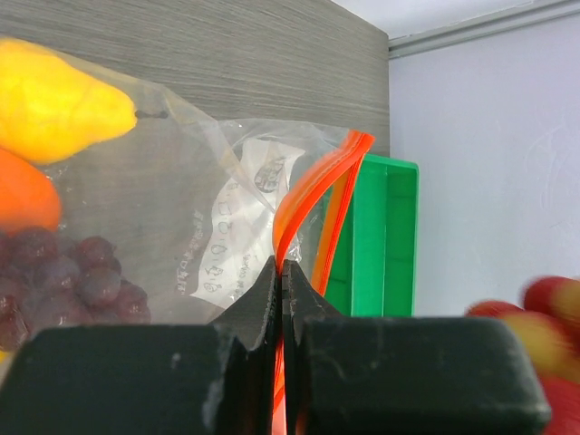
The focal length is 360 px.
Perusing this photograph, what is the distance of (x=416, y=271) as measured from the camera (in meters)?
0.69

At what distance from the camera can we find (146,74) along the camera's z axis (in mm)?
316

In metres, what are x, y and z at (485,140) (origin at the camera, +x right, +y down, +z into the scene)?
(0.358, -0.145, 0.650)

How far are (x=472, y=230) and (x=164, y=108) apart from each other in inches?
23.54

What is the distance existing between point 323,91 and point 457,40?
1.048ft

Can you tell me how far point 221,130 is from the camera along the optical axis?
1.273 ft

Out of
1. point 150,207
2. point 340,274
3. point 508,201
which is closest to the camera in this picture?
point 150,207

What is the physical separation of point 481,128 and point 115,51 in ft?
2.01

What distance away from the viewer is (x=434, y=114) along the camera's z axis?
0.70 m

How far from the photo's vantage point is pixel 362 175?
0.63 metres

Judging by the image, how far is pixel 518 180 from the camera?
24.63 inches

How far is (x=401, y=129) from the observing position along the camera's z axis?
2.428 ft

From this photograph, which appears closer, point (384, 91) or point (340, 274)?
point (340, 274)

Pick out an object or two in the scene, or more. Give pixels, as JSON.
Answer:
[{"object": "yellow pear", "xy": [59, 103]}]

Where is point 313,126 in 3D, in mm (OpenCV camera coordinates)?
(32, -133, 509)

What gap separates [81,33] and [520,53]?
660 millimetres

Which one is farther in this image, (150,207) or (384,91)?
(384,91)

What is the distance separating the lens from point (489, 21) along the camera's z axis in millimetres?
609
